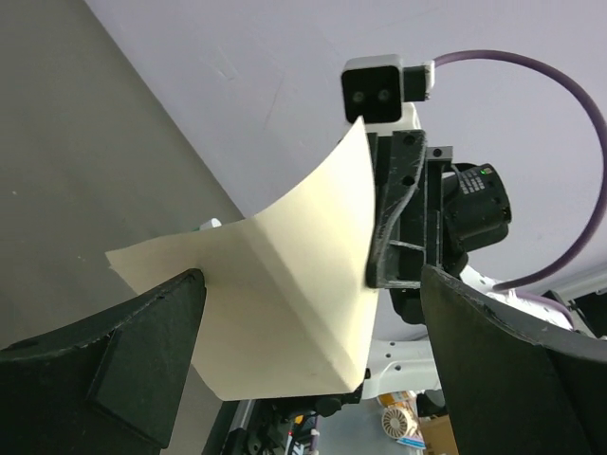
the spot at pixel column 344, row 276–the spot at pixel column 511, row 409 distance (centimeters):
8
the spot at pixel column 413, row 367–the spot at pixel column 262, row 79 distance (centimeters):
53
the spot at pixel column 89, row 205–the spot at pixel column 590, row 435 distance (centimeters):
48
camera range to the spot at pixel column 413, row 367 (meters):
0.47
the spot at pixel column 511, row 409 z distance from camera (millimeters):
80
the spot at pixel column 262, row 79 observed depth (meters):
0.66
